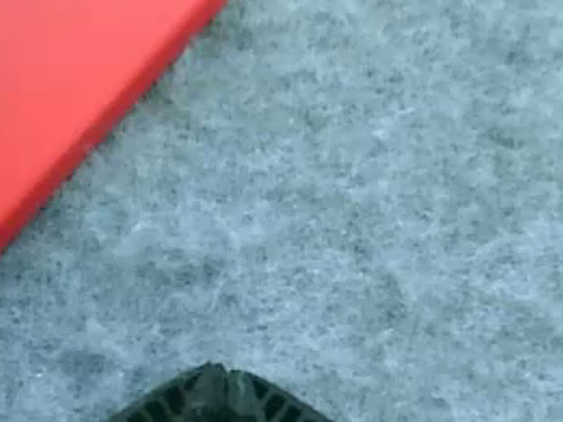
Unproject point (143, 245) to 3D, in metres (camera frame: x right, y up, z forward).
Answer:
(-0.027, -0.007, 0.141)

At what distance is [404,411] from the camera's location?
5.35 inches

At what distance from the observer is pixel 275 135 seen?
5.74 inches

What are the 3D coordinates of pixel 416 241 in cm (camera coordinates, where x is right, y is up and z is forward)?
(2.6, -0.6, 14.2)

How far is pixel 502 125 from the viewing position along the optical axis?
14.6cm

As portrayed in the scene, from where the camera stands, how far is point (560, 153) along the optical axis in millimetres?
145

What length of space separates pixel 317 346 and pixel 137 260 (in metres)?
0.038

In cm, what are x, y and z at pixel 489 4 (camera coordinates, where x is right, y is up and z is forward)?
(4.2, 4.2, 15.1)

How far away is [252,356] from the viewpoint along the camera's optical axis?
0.137 metres

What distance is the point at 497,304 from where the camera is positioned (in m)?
0.140

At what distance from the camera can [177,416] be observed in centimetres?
11.0

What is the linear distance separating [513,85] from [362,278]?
49 mm

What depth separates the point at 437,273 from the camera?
141 millimetres

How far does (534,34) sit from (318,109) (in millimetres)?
46

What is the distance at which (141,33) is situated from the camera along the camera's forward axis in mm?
139

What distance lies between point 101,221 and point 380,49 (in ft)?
0.214

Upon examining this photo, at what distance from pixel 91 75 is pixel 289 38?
4.0 centimetres
